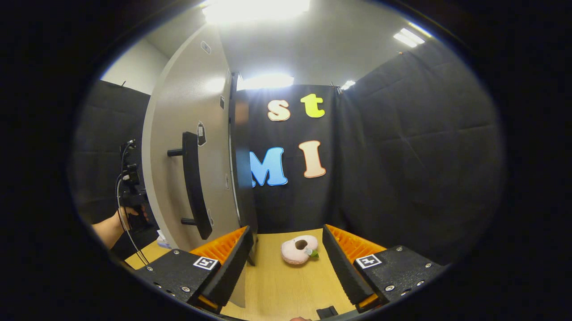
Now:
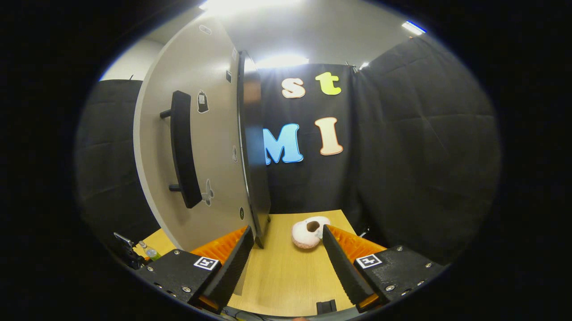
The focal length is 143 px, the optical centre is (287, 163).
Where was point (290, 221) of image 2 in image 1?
[278, 240]
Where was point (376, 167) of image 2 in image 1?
[358, 186]
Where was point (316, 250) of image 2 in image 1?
[307, 265]
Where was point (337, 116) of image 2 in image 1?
[320, 139]
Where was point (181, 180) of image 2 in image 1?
[196, 216]
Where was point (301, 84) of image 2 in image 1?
[286, 107]
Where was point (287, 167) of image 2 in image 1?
[272, 190]
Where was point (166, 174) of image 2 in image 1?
[178, 209]
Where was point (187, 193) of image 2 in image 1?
[200, 226]
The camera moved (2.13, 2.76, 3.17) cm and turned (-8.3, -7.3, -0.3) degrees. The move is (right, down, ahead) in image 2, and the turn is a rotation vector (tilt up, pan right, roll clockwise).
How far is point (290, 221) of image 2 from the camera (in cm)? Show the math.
Match in image 1: (278, 240)
Lens distortion: too large to triangulate
Depth ≈ 69.5 cm
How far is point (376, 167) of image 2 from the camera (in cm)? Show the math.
Match in image 1: (358, 186)
Lens distortion: too large to triangulate
Depth ≈ 68.3 cm
